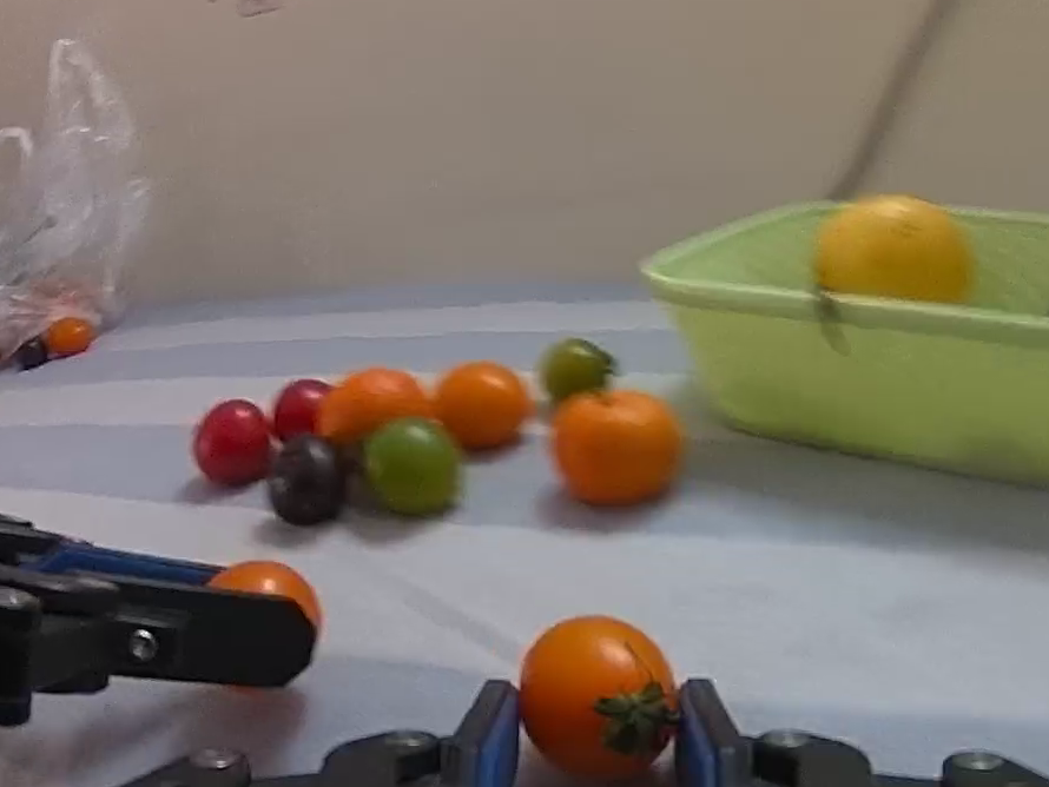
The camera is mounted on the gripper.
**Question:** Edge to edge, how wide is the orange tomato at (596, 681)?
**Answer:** 2.6 centimeters

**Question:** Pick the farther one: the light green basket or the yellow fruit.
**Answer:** the yellow fruit

